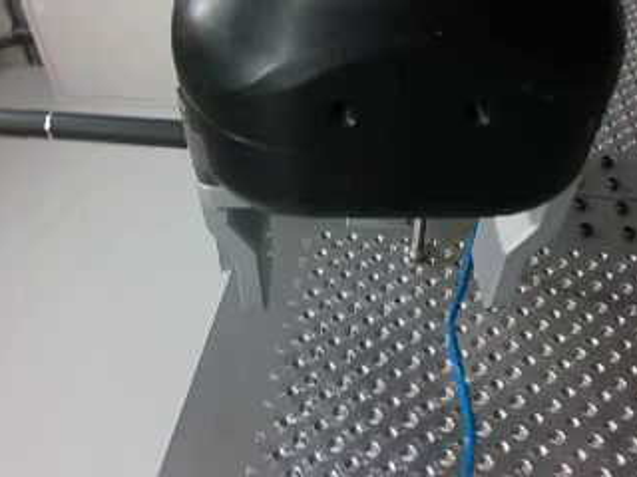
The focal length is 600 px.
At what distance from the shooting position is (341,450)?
32.7 centimetres

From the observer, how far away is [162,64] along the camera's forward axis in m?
1.81

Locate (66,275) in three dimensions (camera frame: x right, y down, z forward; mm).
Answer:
(-598, 88, 1450)

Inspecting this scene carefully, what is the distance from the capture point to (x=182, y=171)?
170.9 cm

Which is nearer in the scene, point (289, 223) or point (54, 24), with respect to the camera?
point (289, 223)

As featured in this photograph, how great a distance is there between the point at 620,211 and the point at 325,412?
0.930ft

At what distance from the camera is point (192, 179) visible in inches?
66.30

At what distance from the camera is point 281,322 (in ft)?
1.30

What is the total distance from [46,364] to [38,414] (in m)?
0.12

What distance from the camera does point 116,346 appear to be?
1.29 meters

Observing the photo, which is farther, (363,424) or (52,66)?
(52,66)

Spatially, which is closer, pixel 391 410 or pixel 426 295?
pixel 391 410

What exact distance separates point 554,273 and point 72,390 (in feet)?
3.51

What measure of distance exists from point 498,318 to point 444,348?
1.75 inches

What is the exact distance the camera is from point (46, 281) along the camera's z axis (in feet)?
4.72

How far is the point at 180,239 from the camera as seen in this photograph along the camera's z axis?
1525 mm

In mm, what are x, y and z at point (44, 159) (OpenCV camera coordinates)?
(-789, -226, 1771)
